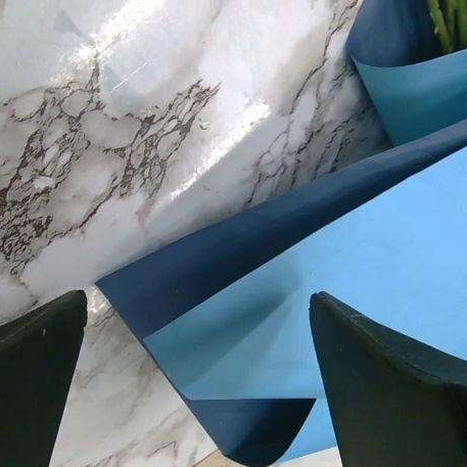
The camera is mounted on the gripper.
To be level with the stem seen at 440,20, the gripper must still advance one hundred seventy-one millimetres.
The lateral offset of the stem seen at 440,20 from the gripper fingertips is one hundred forty millimetres to the right.
